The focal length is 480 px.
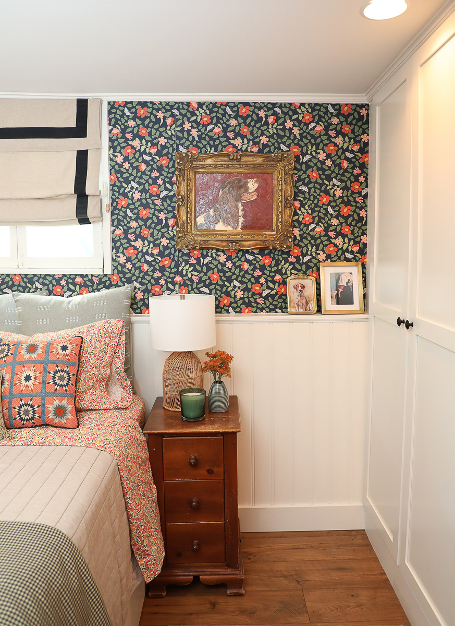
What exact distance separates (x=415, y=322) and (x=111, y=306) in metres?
1.51

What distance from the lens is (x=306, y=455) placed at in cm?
277

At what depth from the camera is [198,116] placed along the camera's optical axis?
2631 mm

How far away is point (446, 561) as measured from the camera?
1.71m

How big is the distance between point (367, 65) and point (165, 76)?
958 mm

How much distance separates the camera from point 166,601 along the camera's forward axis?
2215 millimetres

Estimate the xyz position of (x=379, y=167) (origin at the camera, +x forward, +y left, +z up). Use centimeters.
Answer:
(249, -79, 76)

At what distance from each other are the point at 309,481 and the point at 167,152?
205 centimetres

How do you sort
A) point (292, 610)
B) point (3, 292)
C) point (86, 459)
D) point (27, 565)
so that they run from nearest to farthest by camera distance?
point (27, 565)
point (86, 459)
point (292, 610)
point (3, 292)

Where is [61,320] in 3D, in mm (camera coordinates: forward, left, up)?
(2479, 864, -37)

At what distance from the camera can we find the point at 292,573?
239 cm

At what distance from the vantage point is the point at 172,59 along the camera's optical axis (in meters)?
2.13

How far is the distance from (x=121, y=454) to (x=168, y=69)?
175 centimetres

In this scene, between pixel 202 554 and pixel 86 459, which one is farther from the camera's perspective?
pixel 202 554

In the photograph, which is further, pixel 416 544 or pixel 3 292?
pixel 3 292

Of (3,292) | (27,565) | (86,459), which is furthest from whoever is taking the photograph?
(3,292)

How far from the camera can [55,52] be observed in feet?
6.77

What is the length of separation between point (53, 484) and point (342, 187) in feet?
6.86

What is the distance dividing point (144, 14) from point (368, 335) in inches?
74.1

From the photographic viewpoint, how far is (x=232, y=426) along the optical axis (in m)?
2.23

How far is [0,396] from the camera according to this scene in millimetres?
2037

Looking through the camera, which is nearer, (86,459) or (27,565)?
(27,565)

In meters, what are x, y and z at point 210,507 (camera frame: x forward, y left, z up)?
(2.25, 0.08, -0.92)
